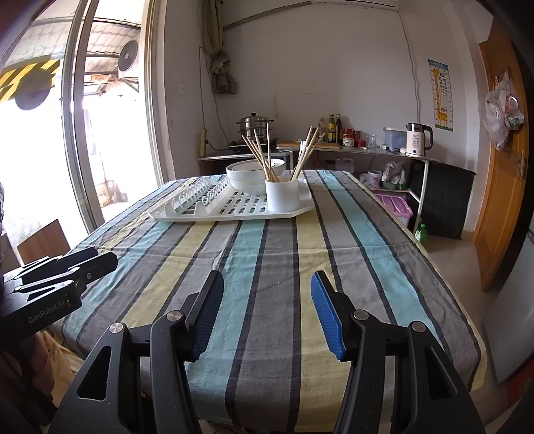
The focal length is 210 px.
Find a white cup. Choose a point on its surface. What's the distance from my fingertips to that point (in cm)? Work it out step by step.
Where the fingertips would meet: pixel (267, 280), depth ~ 12.9 cm
White cup: pixel (282, 195), depth ~ 38.7 cm
Ahead = object depth - fingertip depth = 38.7 - 12.9 = 25.8 cm
Right of the fingertips ~ 3.2 cm
Down from the fingertips ~ -9.1 cm
Total distance = sqrt(ahead**2 + right**2 + down**2) = sqrt(25.8**2 + 3.2**2 + (-9.1)**2) = 27.5 cm
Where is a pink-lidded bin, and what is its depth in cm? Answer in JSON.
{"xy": [395, 204], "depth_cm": 133.8}
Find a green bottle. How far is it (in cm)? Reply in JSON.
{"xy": [421, 231], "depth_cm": 119.8}
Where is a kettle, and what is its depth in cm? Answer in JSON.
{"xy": [416, 139], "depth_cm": 100.5}
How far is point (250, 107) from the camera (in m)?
1.679
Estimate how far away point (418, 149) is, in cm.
102.4
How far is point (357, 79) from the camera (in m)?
1.292
